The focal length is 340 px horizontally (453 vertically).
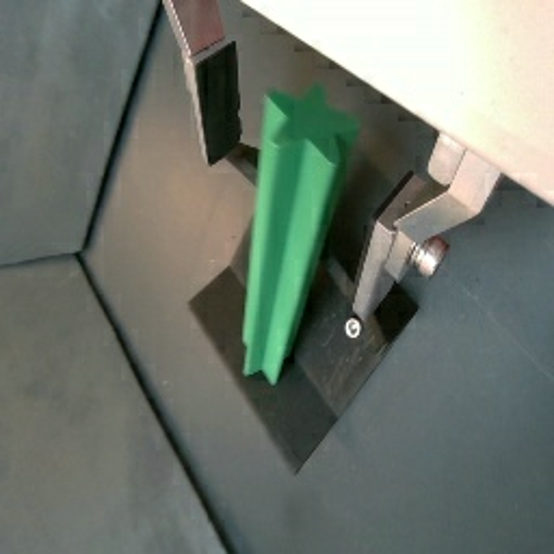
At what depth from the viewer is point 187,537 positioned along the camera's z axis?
0.294 m

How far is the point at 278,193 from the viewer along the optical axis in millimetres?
129

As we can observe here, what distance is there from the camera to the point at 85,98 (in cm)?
32.2

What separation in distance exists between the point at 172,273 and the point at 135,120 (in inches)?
4.78

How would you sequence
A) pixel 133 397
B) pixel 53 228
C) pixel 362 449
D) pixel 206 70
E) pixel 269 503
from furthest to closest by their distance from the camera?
1. pixel 53 228
2. pixel 133 397
3. pixel 269 503
4. pixel 362 449
5. pixel 206 70

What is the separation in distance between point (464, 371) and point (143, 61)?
1.072 ft

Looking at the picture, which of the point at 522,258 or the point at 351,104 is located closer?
the point at 522,258

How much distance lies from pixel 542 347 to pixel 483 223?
56 mm

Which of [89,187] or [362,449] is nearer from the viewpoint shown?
[362,449]

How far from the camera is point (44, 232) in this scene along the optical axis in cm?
37.6

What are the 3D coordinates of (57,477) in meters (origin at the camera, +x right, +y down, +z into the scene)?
(-0.200, 0.141, 0.313)

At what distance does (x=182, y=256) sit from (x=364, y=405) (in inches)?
7.22

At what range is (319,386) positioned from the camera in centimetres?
23.6

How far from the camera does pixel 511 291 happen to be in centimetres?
17.8

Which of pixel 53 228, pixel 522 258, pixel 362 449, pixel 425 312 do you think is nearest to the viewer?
pixel 522 258

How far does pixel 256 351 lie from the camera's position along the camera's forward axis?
0.217 metres

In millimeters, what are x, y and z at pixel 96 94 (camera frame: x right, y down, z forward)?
(-167, -131, 321)

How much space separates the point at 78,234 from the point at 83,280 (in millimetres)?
39

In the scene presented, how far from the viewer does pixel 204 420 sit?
0.309 m

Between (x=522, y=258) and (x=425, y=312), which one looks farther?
(x=425, y=312)

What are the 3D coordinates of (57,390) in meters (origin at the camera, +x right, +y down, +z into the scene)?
(-0.218, 0.087, 0.341)

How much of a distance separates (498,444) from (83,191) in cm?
39.5

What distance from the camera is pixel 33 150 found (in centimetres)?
33.9
